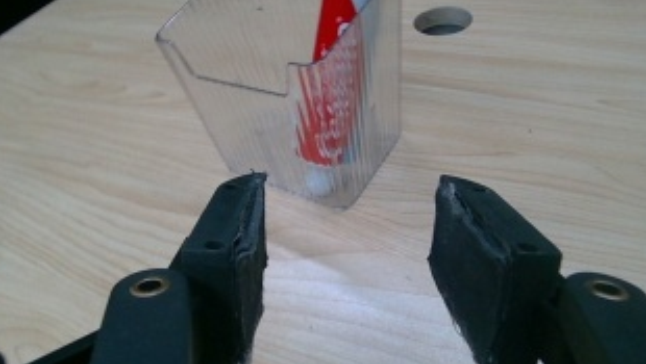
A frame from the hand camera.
The depth of point 194,192 is 30.9 centimeters.
From where the picture was taken, point 109,134 is about 37.8 centimeters away.
Point 580,202 is at a depth of 24.7 centimeters.
From where the picture was taken, point 615,132 is about 27.7 centimeters away.
The depth of point 157,109 is 39.1 centimeters.
Point 121,1 lies at roughly 58.3 centimeters from the camera.
